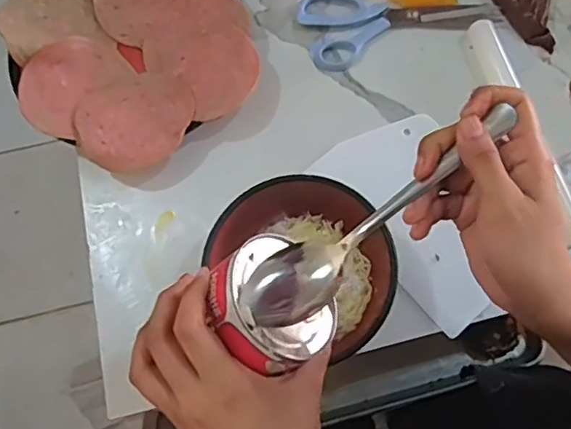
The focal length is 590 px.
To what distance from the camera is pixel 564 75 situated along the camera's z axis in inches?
21.28

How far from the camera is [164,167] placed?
0.532 m

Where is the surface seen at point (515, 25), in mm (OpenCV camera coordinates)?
(228, -188, 550)

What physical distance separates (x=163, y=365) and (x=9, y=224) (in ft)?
4.030

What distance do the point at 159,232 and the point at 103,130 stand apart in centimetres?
10.2

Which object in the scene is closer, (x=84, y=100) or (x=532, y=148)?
(x=532, y=148)

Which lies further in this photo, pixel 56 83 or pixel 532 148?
pixel 56 83

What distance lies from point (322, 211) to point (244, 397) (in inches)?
8.78

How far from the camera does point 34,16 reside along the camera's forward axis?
56.7cm

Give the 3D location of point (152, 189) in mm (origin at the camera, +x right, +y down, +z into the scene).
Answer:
(-119, -24, 542)

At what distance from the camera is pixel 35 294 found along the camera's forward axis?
1.393 metres

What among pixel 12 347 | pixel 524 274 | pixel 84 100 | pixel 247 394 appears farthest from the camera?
pixel 12 347

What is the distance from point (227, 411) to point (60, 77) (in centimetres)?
37.8

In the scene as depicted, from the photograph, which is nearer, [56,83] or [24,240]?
[56,83]

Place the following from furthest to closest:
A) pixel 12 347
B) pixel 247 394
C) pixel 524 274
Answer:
pixel 12 347, pixel 247 394, pixel 524 274

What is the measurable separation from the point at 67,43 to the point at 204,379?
0.382 meters

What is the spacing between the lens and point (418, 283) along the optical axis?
1.650 feet

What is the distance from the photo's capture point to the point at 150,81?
564mm

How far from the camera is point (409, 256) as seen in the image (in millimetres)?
509

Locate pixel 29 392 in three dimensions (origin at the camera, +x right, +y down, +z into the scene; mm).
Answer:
(-552, 383, 1366)

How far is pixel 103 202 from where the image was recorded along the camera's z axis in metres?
0.539

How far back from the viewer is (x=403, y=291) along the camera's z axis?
0.504 metres

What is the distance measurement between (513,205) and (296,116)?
1.002 feet
